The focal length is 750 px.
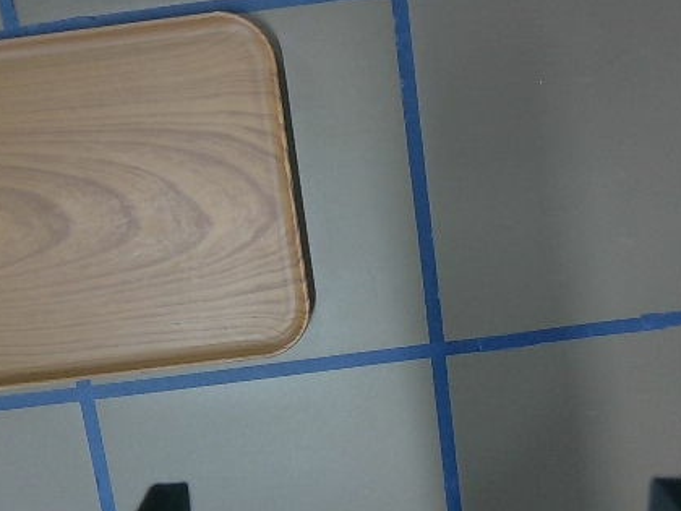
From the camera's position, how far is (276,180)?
486mm

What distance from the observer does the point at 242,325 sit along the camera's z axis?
50.8 cm

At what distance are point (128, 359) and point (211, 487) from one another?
10.9cm

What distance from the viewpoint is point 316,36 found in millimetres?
469

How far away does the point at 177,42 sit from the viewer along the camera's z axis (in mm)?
469

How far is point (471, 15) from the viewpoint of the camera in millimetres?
465

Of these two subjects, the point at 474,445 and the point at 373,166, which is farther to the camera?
the point at 474,445

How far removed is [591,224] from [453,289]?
0.10 m

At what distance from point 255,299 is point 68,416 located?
15.5 centimetres

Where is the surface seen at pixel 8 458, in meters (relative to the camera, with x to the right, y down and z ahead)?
(-0.231, 0.141, 0.533)

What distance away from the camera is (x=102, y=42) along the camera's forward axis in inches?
18.50

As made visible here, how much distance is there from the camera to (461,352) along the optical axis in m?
0.51

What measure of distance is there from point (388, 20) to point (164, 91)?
5.83 inches

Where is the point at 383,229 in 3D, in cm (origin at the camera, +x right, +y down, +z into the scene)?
(2.8, -1.7, 49.5)

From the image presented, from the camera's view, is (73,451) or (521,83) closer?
(521,83)

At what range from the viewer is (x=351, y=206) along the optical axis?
49.2cm

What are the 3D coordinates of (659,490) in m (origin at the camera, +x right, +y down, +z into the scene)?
(0.060, 0.045, 0.143)

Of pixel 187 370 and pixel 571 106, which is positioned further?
pixel 187 370

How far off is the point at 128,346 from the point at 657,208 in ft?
1.19

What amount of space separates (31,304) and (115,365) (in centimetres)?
6.9

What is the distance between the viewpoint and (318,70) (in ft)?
1.55
